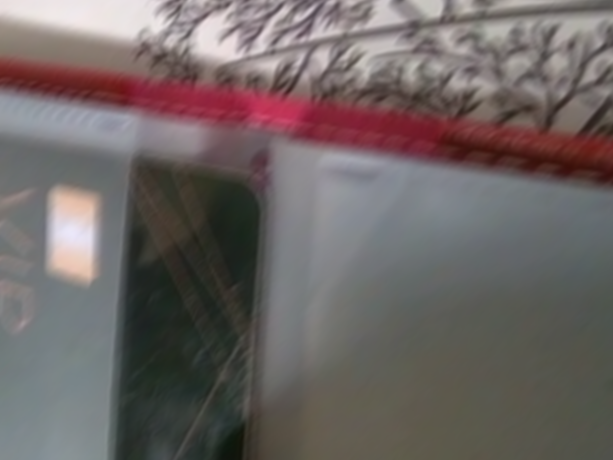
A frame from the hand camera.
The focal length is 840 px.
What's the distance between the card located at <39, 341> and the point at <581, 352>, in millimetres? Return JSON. {"result_mm": 68}
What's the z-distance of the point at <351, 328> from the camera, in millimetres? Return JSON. {"result_mm": 80}
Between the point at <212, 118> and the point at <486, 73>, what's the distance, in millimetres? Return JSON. {"result_mm": 27}
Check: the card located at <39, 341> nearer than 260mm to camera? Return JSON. {"result": true}
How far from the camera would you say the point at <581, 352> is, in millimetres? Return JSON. {"result_mm": 69}
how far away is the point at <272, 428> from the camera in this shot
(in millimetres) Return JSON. {"result_mm": 88}
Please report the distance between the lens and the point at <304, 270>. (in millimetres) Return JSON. {"result_mm": 82}
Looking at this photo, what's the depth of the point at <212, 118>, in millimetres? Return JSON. {"result_mm": 85}
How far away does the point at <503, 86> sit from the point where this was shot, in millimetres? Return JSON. {"result_mm": 79}
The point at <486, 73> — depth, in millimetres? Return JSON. {"result_mm": 80}
